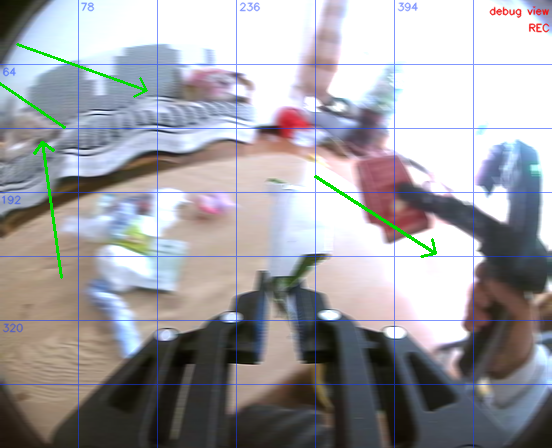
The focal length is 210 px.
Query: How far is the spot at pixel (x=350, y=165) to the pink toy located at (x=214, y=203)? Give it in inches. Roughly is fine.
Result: 77
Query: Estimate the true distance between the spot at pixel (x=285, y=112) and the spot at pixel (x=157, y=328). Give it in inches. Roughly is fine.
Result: 95
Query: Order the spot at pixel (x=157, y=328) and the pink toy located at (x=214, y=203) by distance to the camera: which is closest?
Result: spot at pixel (x=157, y=328)
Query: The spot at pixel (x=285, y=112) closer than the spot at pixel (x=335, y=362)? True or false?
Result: False.
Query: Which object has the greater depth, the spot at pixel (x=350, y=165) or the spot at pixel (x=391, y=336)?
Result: spot at pixel (x=350, y=165)
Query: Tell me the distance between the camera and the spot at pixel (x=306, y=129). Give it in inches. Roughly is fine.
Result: 92
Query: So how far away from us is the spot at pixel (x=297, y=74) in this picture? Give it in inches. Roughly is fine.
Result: 79
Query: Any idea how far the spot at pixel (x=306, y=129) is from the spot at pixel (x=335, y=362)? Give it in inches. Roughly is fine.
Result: 101
